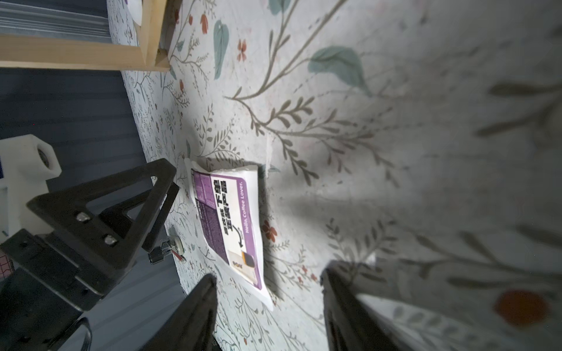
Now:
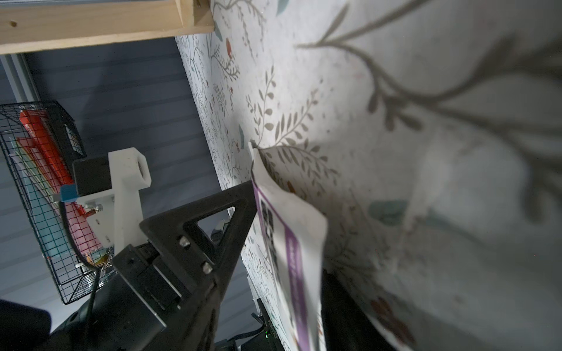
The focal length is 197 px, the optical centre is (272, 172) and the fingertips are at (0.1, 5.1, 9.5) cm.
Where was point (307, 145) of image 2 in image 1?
[231, 147]
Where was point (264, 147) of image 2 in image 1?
[206, 154]
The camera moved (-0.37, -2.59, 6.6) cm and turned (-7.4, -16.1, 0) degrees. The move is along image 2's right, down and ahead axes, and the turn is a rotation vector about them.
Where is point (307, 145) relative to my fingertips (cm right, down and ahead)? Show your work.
Match in image 1: (231, 147)
Lens distortion: small, but non-square pixels can throw off triangulation
Estimated depth: about 8.0 cm
Right of the camera = (x - centre x) * depth / focal length = (307 - 272) * 8.0 / 197 = 1.4 cm
Down from the camera = (y - centre y) * depth / focal length = (145 - 172) * 8.0 / 197 = -1.1 cm
Offset = (right, down, depth) - fingertips = (1.4, -1.1, 8.0) - (0.1, 5.1, 9.5) = (1.3, -6.2, -1.5) cm
Between the fingers? no
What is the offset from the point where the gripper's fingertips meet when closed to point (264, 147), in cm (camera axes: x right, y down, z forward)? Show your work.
Match in image 1: (206, 154)
Lens distortion: small
Without the rotation = (206, 154) rotated by (7.4, 16.1, 0) degrees = (263, 129)
Disparity in y = 129 - 147 = -18 px
Pixels from centre = 129 - 172 = -43 px
Depth = (focal length * move down - pixels from centre * move ahead) / disparity = (197 * (-2.59) - (-43) * 6.6) / (-18) = (-510.23 - (-283.8)) / (-18) = -226.43 / (-18) = 12.6 cm
Right of the camera = (x - centre x) * depth / focal length = (264 - 272) * 12.6 / 197 = -0.5 cm
Down from the camera = (y - centre y) * depth / focal length = (147 - 172) * 12.6 / 197 = -1.6 cm
Offset = (right, down, depth) - fingertips = (-0.5, -1.6, 12.6) - (0.1, 5.1, 9.5) = (-0.6, -6.7, 3.1) cm
Between the fingers? no
